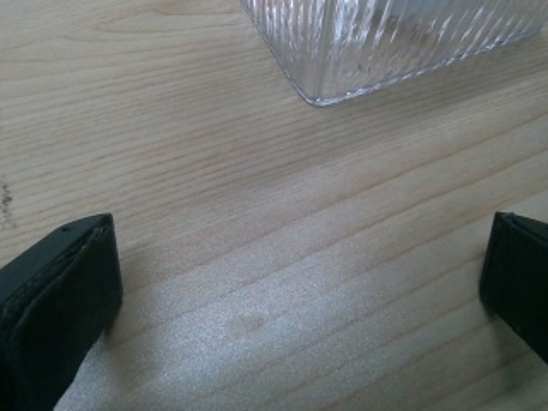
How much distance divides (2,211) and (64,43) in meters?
0.070

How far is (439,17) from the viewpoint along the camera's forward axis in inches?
4.71

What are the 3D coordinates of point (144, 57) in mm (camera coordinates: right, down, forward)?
(-49, -56, 138)

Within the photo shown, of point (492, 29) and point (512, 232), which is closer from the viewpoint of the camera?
point (512, 232)

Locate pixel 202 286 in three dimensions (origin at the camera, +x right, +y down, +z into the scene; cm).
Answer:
(-2.0, 2.3, 10.4)

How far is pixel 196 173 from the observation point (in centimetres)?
11.9

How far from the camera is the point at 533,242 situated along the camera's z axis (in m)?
0.079

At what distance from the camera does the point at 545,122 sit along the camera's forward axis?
0.137 metres

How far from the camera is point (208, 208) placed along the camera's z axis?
11.5cm

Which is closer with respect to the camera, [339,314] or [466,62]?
[339,314]

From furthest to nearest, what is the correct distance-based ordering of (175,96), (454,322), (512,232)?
(175,96) → (454,322) → (512,232)

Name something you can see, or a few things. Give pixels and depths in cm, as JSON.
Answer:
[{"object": "tray", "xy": [375, 43], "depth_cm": 11.7}]

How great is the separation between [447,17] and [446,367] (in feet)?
0.349

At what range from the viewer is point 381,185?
0.122 meters

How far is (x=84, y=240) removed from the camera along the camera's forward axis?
0.071m

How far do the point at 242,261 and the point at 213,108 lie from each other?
5.6 centimetres

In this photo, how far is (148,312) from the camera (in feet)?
0.329

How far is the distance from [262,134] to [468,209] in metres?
0.071
